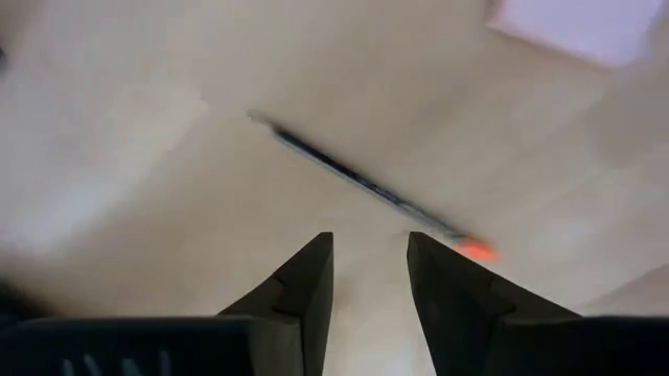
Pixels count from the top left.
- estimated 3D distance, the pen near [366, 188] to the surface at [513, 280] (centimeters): 14
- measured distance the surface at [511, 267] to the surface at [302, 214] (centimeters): 16
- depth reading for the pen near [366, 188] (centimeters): 22
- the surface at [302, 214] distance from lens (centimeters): 23
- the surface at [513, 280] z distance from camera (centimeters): 25
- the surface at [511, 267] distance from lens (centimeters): 25
